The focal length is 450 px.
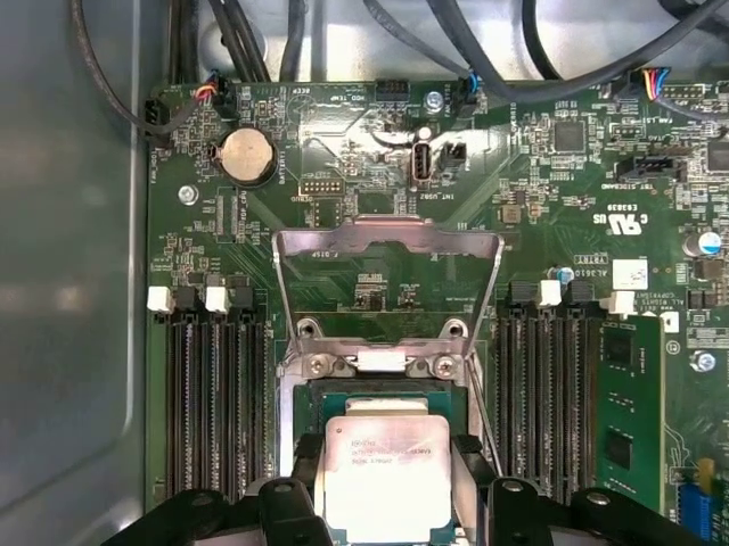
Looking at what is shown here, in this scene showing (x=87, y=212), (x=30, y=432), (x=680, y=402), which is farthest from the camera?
(x=680, y=402)

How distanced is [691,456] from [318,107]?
193 mm

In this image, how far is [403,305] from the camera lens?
0.560ft

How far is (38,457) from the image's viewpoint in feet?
0.396

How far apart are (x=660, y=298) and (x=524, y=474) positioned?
84 mm

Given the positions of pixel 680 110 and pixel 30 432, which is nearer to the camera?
pixel 30 432

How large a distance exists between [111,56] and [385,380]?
148 millimetres

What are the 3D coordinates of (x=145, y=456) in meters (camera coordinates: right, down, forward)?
(-0.082, 0.068, 0.170)

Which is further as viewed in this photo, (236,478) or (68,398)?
(236,478)

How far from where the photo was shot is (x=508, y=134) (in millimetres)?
172

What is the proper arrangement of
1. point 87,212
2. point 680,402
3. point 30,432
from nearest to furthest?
point 30,432
point 87,212
point 680,402

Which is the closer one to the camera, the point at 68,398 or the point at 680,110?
the point at 68,398

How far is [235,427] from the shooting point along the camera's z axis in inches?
6.66

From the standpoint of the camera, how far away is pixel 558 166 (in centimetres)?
17.1

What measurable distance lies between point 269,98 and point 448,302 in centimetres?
10.4

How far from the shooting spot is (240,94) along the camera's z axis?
17.4 centimetres

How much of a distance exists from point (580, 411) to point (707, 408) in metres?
0.049

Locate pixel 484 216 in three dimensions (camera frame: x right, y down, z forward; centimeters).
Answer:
(4.7, -2.3, 17.1)

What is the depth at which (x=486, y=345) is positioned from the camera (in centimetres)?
16.9

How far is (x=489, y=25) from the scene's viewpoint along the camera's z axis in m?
0.187

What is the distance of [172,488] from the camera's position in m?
0.170

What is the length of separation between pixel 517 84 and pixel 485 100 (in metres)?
0.013

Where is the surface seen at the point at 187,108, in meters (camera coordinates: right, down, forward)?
(-0.061, -0.059, 0.157)
